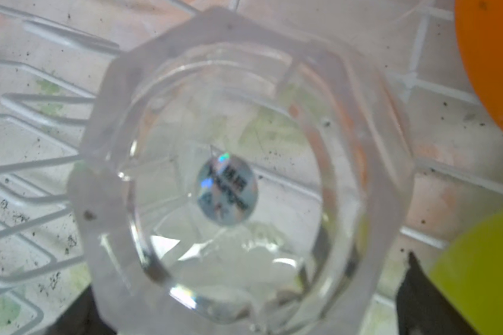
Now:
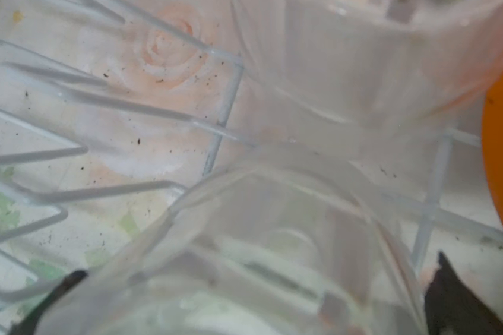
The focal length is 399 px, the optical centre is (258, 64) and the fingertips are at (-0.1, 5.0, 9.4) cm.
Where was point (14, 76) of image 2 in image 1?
[59, 0]
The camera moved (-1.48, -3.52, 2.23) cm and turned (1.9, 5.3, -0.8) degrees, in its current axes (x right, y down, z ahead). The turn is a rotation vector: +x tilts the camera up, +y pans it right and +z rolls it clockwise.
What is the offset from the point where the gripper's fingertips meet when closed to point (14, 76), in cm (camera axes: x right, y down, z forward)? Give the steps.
Same point in image 1: (59, 0)
Lens distortion: small, but non-square pixels can throw off triangulation
Depth ~ 20.3 cm
Right of the camera = (x - centre x) * depth / focal length = (14 - 258) * 20.3 / 399 = -12.4 cm
Down from the camera = (y - centre y) * depth / focal length = (76 - 64) * 20.3 / 399 = 0.6 cm
From the fingertips = (right, down, depth) - fingertips = (-12.4, 0.6, 20.3) - (-0.1, 5.0, 9.4) = (-12.3, -4.4, 10.9) cm
Between the fingers? no
